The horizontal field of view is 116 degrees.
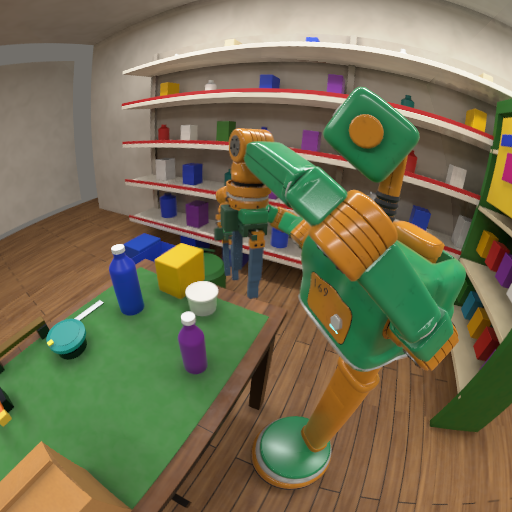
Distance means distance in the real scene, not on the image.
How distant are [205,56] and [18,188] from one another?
172.01 inches

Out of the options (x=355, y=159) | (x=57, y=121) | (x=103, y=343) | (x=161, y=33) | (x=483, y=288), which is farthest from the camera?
(x=57, y=121)

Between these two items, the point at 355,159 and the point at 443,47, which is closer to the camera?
the point at 355,159

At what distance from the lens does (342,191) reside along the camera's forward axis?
229 mm

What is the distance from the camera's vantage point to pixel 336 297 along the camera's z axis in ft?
1.383

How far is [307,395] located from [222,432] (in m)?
0.585

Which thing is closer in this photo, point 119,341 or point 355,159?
point 355,159

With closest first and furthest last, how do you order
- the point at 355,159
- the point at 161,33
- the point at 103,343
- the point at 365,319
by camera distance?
the point at 355,159 < the point at 365,319 < the point at 103,343 < the point at 161,33

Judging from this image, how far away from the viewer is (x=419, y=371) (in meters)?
1.534

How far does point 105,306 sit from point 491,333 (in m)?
2.082

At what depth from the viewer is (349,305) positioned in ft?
1.261

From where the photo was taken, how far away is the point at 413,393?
53.90 inches

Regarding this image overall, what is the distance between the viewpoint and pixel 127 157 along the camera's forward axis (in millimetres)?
3350

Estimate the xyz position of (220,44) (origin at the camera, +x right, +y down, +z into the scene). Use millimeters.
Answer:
(-374, -2231, 1985)

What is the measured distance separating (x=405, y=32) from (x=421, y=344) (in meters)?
2.678

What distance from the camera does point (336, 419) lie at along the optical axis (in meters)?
0.751

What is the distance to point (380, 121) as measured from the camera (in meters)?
0.274

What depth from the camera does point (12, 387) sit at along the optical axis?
474mm

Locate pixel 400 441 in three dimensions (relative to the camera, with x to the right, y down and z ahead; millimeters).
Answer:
(884, 1135, 1068)

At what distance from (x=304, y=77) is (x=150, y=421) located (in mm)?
2580

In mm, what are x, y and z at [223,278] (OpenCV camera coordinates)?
(-271, 188, 2088)

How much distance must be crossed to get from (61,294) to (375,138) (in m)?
2.797
